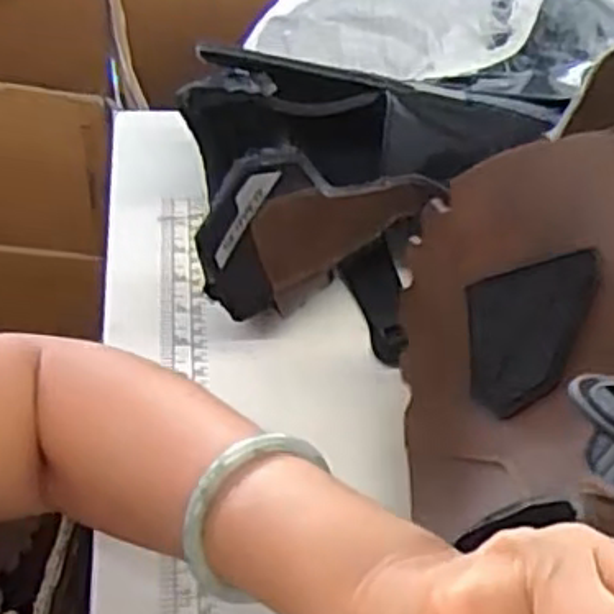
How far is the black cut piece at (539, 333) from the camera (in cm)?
38.0
